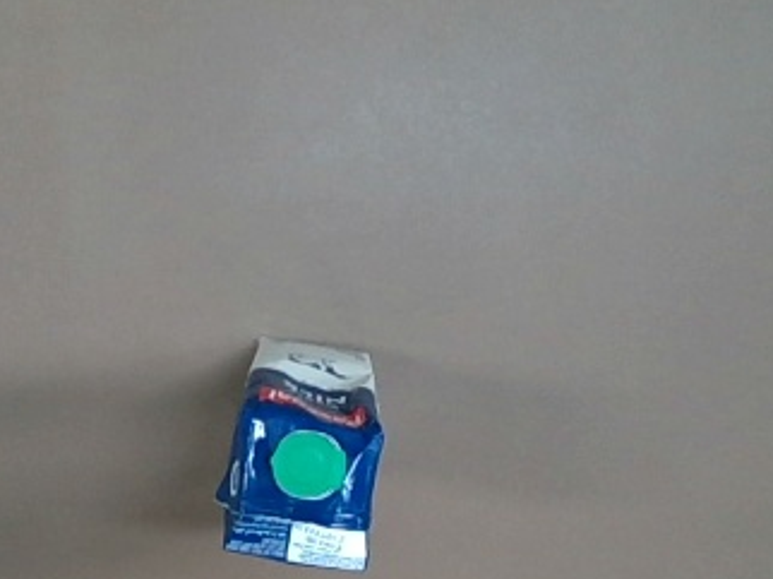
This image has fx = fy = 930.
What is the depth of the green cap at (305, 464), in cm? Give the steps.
True size: about 3.5 cm
Edges: (272, 464), (346, 464)
Apparent size = 346 - 272 = 74 px
Depth = focal length * true size / apparent size = 930 * 3.5 / 74 = 44.0 cm
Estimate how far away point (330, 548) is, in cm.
44.4
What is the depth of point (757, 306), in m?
0.63
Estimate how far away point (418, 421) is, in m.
0.64
